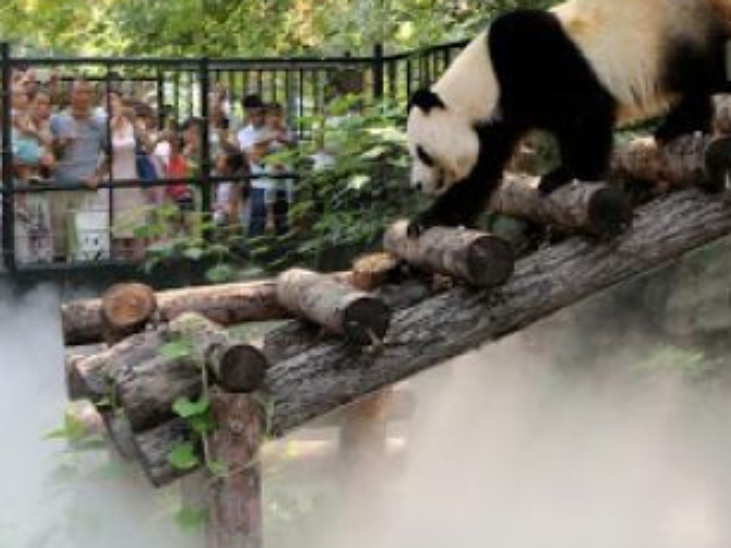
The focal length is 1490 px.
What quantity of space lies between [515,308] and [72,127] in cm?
641

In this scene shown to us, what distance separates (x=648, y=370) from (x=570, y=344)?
0.59m

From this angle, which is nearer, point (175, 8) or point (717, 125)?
point (717, 125)

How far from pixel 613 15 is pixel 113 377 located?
101 inches

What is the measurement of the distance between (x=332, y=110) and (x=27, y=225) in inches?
101

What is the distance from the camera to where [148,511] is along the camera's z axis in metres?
7.68

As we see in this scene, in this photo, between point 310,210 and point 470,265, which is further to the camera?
point 310,210

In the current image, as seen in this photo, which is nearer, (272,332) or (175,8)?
(272,332)

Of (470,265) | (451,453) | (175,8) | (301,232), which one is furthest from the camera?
(175,8)

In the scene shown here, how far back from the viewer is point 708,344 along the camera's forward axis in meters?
10.8

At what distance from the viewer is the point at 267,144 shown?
12.3m

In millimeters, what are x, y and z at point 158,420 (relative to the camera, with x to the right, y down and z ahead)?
(-845, 597, 6078)

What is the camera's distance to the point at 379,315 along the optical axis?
587 cm

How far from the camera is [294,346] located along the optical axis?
627 centimetres

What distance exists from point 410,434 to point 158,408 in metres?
3.44

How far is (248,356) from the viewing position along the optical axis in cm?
578

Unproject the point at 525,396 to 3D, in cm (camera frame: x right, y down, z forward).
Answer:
(110, 85, 1037)

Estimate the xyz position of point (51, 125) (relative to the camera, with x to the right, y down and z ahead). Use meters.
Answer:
(-2.49, -1.18, 11.72)

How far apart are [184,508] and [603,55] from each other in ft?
8.56

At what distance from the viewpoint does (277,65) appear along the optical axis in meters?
12.2

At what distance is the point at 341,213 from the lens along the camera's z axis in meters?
11.1

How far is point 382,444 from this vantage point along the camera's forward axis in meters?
8.16

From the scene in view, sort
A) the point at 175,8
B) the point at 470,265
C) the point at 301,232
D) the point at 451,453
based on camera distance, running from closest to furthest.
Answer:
the point at 470,265 < the point at 451,453 < the point at 301,232 < the point at 175,8
